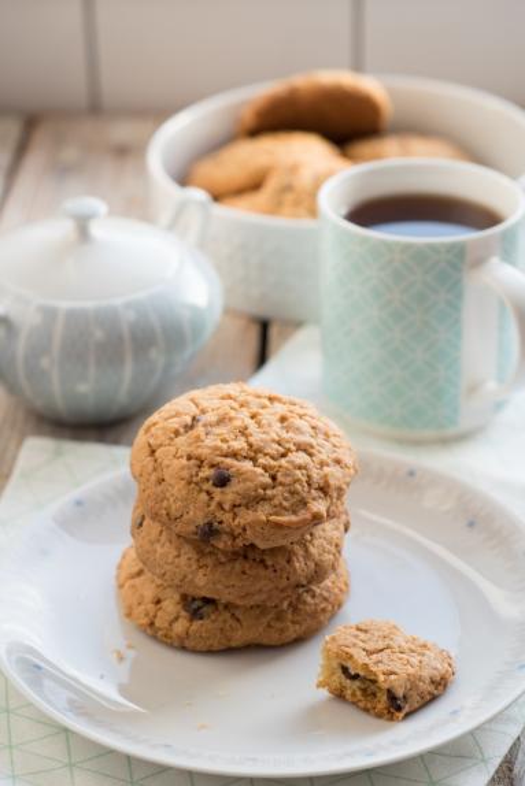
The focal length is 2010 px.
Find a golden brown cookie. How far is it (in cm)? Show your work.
Position in the image: (224, 616)
Edges: (122, 605), (331, 616)
Size in the image = sqrt((331 - 122)**2 + (616 - 605)**2) = 209 px
Physical size ~ 7.1 cm
Distance = focal length * physical size / size in the image = 2010 * 7.1 / 209 = 68.3 cm
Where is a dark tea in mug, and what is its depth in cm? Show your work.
Position in the image: (424, 215)
Edges: (347, 212), (502, 218)
Size in the image = sqrt((502 - 347)**2 + (218 - 212)**2) = 155 px
Physical size ~ 6.4 cm
Distance = focal length * physical size / size in the image = 2010 * 6.4 / 155 = 83.0 cm
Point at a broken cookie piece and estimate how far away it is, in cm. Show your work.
Position in the image: (384, 668)
Edges: (322, 657), (451, 679)
Size in the image = sqrt((451 - 322)**2 + (679 - 657)**2) = 131 px
Physical size ~ 4.3 cm
Distance = focal length * physical size / size in the image = 2010 * 4.3 / 131 = 66.0 cm
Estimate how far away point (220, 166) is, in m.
0.92
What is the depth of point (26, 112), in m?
1.12
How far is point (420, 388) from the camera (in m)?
0.80
